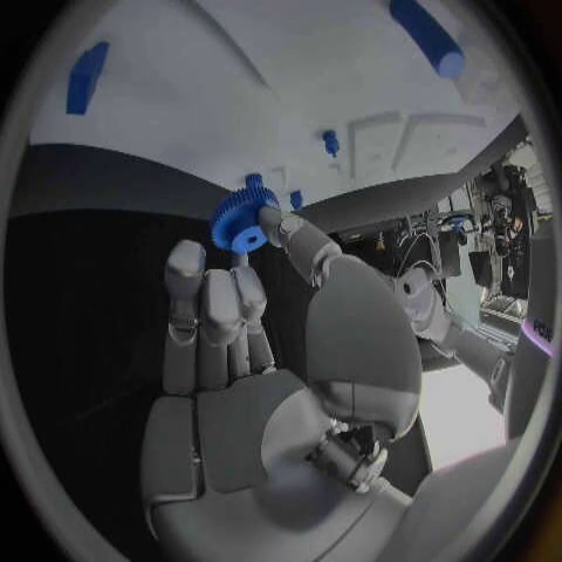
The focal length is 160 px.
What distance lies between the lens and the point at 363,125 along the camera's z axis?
0.11 metres

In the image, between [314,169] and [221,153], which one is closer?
[221,153]

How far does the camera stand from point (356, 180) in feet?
0.72

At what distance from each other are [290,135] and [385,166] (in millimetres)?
152

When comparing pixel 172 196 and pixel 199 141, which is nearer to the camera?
pixel 199 141

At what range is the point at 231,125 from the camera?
10.2cm

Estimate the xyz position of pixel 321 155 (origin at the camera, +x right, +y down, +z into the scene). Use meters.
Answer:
(0.052, -0.117, 0.158)

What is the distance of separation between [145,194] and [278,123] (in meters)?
0.18

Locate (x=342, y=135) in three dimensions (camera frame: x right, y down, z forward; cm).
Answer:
(6.7, -11.8, 12.5)

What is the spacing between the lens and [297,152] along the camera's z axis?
150 mm

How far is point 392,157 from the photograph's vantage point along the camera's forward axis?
0.15 metres

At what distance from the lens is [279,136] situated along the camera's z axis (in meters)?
0.12

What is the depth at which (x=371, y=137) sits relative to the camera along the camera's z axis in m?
0.12

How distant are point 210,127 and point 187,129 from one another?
1.8cm

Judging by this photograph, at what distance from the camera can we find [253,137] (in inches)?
4.74

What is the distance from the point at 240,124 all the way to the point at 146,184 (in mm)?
130

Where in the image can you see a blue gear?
(241,219)

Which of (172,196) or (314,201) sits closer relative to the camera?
(172,196)
